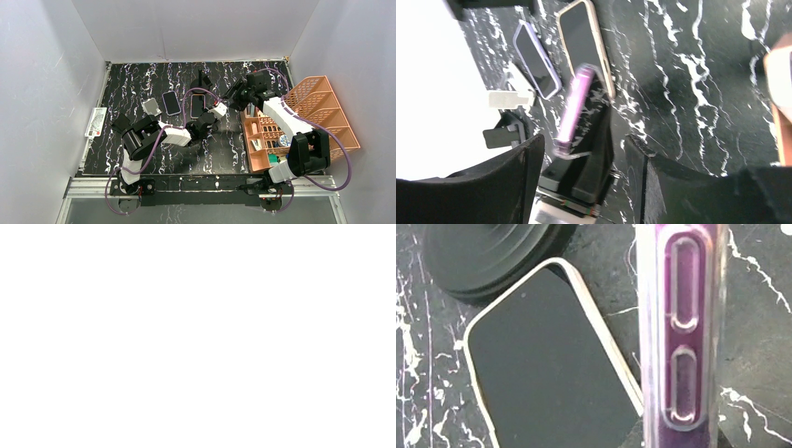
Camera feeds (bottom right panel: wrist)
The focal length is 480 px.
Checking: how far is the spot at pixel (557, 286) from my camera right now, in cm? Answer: ~25.7cm
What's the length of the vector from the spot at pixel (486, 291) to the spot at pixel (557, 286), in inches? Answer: ~2.1in
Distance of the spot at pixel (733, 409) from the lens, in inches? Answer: ~7.6in
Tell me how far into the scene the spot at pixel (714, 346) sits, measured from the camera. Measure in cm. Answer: ~5.8cm
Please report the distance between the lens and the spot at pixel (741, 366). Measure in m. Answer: ~0.197m
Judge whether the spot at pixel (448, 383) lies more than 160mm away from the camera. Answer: Yes
